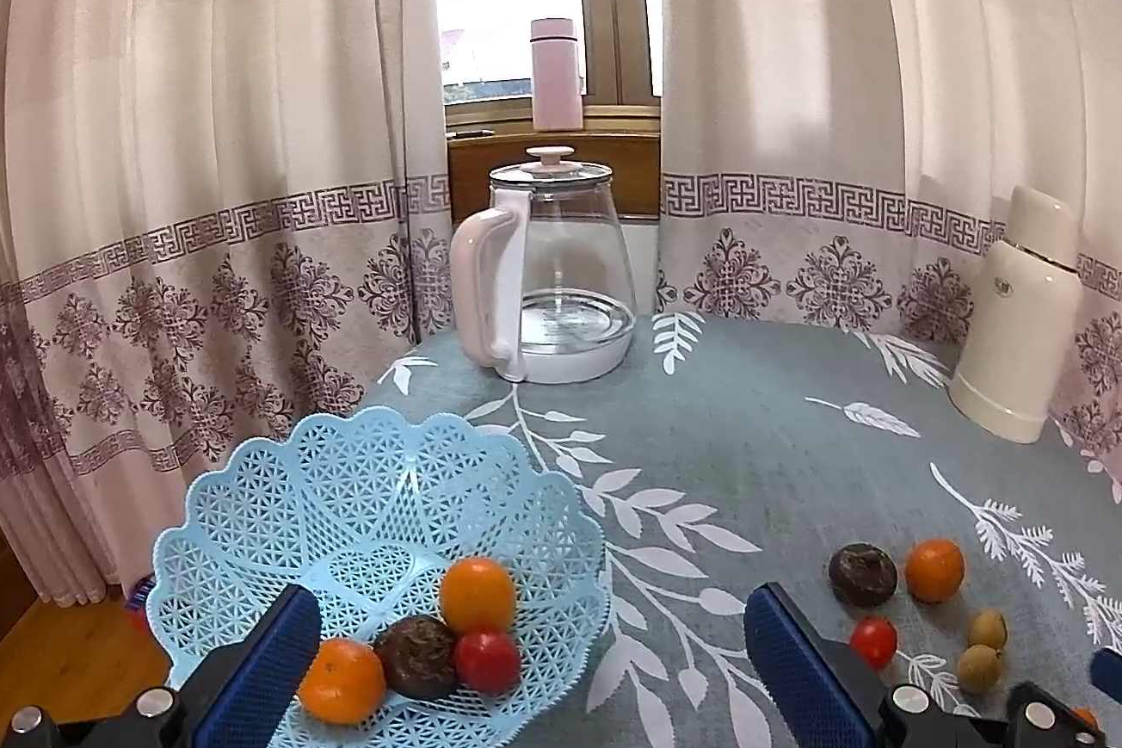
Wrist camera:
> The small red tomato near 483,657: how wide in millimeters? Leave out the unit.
29
